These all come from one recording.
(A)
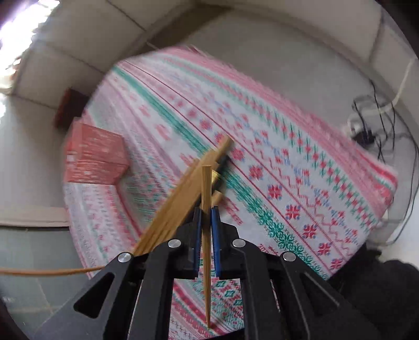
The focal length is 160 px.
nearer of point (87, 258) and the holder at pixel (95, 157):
holder at pixel (95, 157)
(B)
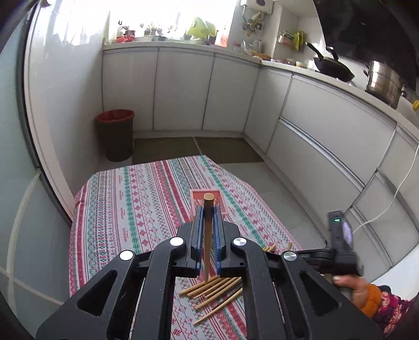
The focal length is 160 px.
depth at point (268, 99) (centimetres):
108.8
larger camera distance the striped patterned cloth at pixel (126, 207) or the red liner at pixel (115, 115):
red liner
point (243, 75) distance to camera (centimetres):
112.4
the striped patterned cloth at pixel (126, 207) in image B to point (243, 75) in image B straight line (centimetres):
123.7
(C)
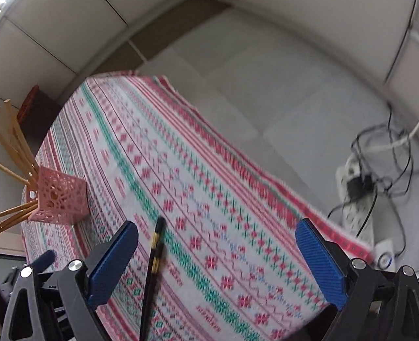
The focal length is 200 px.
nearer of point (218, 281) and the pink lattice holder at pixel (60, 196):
point (218, 281)
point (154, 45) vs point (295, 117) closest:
point (295, 117)
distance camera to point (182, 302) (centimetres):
20.3
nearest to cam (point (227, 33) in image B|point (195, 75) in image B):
point (195, 75) in image B
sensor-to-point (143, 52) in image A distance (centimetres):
78.1
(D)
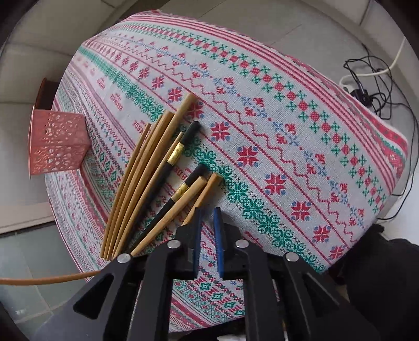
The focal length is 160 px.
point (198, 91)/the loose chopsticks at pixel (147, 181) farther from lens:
loose chopsticks at pixel (147, 181)
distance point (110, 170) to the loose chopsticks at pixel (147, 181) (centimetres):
6.7
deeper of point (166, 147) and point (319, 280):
point (166, 147)
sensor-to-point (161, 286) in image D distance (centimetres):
4.8
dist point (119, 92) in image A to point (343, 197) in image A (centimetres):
46.0
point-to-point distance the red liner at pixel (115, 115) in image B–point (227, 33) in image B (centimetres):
142.4
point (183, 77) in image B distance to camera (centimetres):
101.4
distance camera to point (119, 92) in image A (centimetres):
31.6
